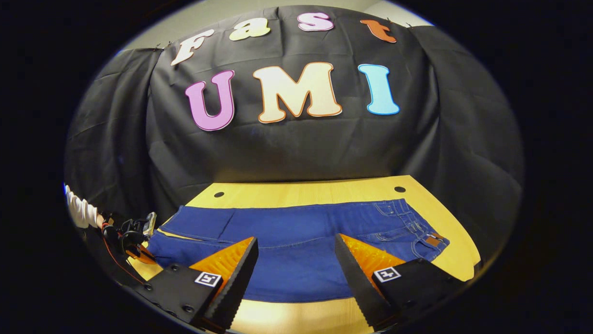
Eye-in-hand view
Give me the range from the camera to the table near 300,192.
66.9 centimeters
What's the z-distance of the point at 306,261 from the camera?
28.7 centimeters
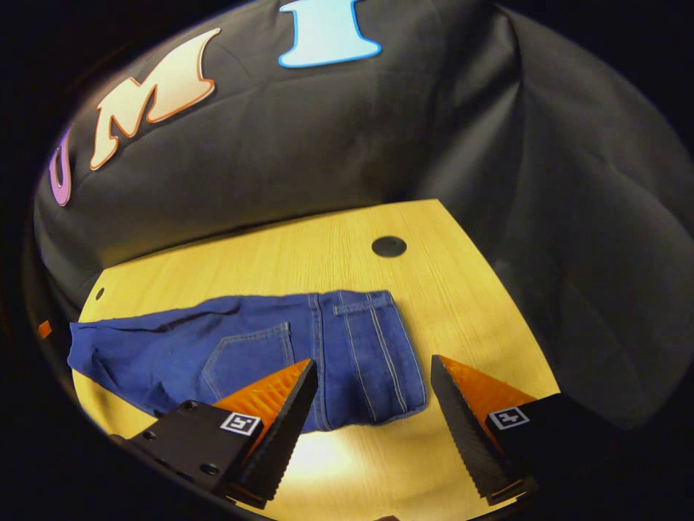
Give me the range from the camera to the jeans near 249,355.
22.7 centimeters
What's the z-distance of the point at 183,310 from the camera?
28.9 centimeters
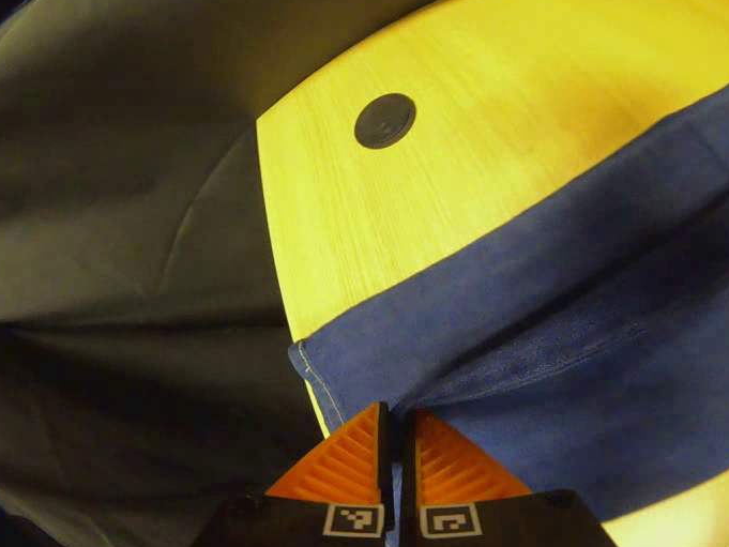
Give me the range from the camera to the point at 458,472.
8.4 centimeters
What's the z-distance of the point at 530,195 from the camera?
14.5 centimeters
